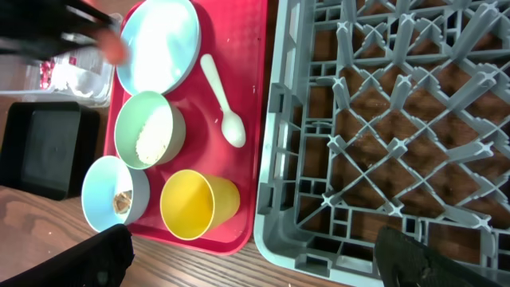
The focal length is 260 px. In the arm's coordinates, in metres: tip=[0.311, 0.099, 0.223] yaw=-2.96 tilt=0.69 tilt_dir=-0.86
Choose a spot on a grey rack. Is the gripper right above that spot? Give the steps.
Grey rack: pixel (382, 119)
Going straight down, the gripper lands at: (319, 204)
Error right in the image ≈ 0.064 m
Error up in the image ≈ 0.092 m
Image right, in the arm's axes = (cos(yaw), sin(yaw)) = (cos(-2.96), sin(-2.96)) = (-0.984, -0.181)
Image up, in the arm's axes = (-sin(yaw), cos(yaw)) = (0.181, -0.984)
Move = error right × image right + error up × image up = 0.064 × (-0.984, -0.181) + 0.092 × (0.181, -0.984) = (-0.046, -0.102) m
Goal = tip + move = (0.311, 0.099) + (-0.046, -0.102) = (0.265, -0.003) m
Length of the move = √((-0.046)² + (-0.102)²) = 0.112 m
Lined up (within 0.02 m)? 0.112 ≥ 0.02, so no
